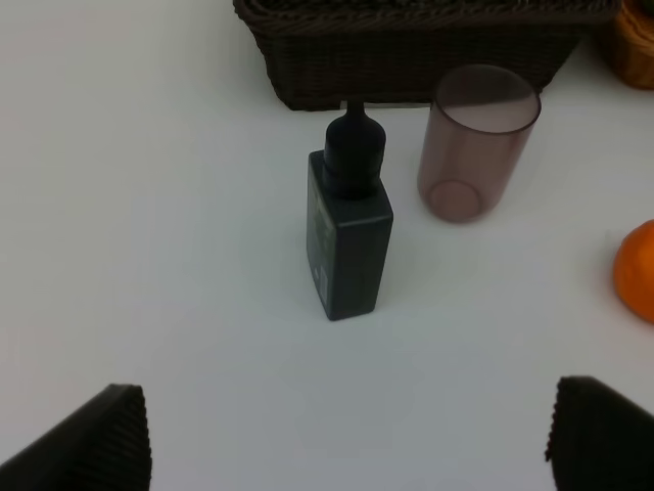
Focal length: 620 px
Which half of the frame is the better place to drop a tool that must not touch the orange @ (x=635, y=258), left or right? left
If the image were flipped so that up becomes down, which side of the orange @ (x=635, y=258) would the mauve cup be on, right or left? left
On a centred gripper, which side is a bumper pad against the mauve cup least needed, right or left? left
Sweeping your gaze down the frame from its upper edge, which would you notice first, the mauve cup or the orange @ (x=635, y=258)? the mauve cup
